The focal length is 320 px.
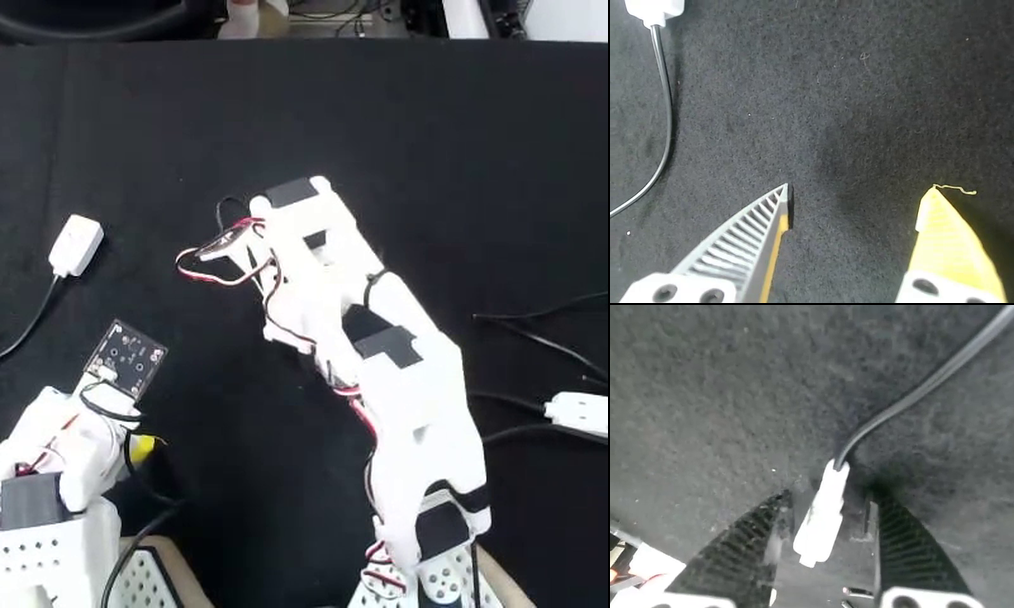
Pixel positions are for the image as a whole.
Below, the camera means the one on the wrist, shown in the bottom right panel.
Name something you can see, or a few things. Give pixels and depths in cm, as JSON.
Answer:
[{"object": "small white plug", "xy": [821, 517], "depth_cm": 11.0}]

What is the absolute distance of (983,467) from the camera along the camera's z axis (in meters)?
0.09

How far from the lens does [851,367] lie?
8.0 centimetres

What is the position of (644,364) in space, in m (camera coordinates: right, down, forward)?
(-0.053, -0.029, 0.104)

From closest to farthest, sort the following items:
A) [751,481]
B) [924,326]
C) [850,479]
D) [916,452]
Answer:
[924,326] < [916,452] < [850,479] < [751,481]

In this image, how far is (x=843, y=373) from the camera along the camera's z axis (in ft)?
0.27

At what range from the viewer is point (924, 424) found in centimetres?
8.3

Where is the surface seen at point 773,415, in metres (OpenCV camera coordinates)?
(-0.012, -0.013, 0.101)

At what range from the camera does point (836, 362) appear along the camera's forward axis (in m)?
0.08

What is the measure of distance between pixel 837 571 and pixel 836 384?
13.0 cm

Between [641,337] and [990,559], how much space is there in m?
0.15

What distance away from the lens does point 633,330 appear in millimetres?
94

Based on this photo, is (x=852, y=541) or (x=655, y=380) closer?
(x=655, y=380)

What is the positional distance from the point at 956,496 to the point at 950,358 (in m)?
0.05

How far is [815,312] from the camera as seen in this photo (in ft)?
0.24

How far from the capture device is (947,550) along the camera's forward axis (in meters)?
0.13

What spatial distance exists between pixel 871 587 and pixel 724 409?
137 mm

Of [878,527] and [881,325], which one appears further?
[878,527]
